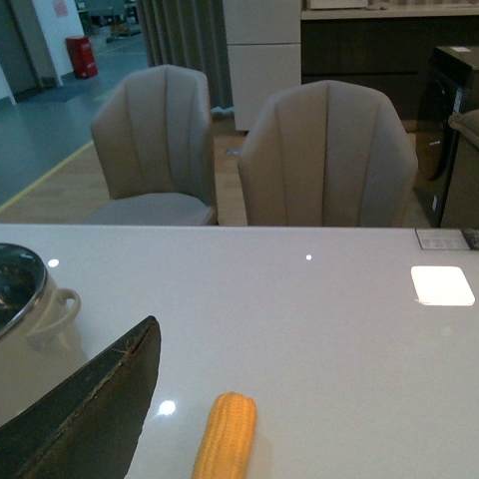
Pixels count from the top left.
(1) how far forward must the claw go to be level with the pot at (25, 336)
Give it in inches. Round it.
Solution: Depth-wise, along the approach, the pot at (25, 336) lies in front of the fingers by 9 in.
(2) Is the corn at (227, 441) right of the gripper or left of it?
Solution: In this image, the corn at (227, 441) sits on the gripper's left.
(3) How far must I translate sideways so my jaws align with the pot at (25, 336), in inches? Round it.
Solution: In the left-right direction, the pot at (25, 336) is displaced from the claw by 11 in left.
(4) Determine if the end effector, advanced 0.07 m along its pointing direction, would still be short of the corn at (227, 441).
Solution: Yes
